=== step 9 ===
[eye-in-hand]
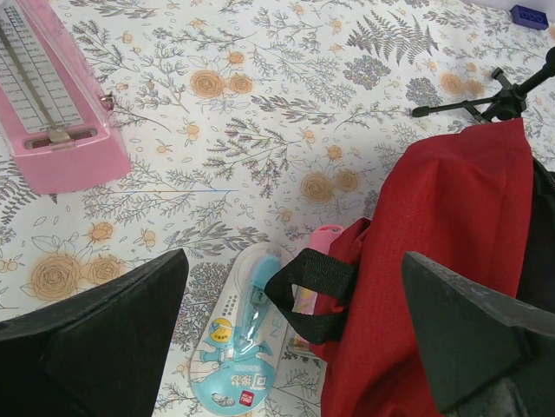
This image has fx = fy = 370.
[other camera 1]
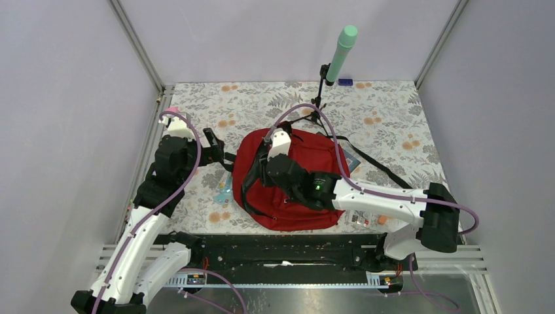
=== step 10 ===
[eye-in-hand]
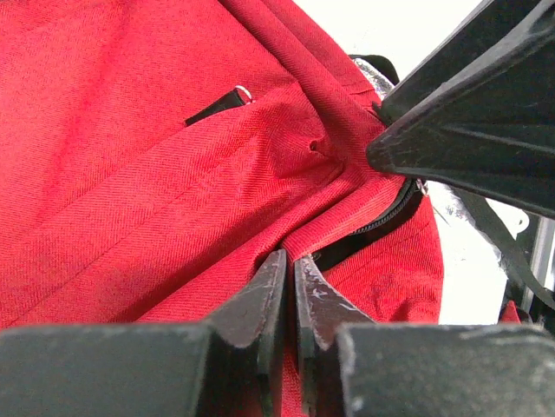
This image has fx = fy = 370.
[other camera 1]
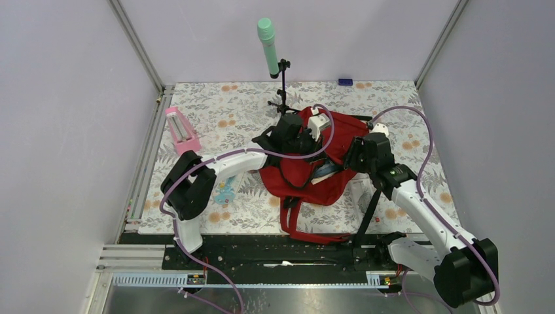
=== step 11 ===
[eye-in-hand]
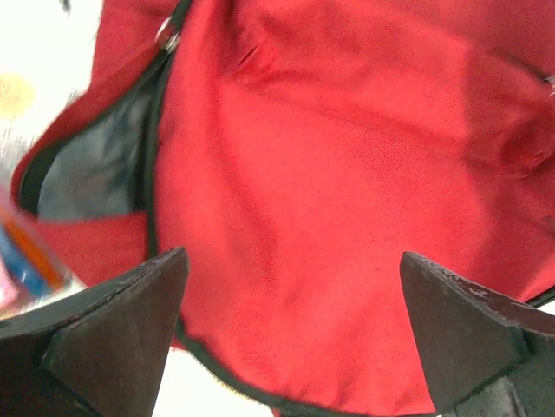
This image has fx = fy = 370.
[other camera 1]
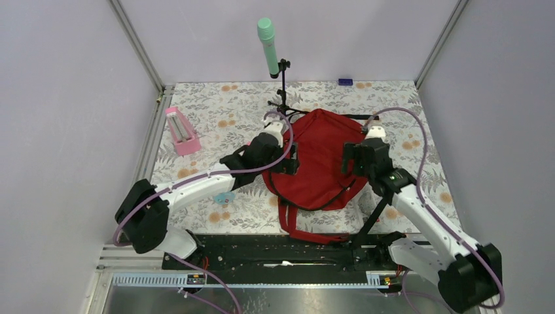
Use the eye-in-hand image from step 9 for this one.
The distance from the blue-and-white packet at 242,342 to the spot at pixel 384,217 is 200 mm.
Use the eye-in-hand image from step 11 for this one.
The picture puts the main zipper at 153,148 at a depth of 206 mm.
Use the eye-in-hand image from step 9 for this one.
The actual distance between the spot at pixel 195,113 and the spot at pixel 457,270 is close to 330 mm.
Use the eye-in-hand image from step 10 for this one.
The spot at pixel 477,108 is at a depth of 117 mm.
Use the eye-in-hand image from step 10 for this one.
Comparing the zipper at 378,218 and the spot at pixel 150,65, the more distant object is the spot at pixel 150,65.
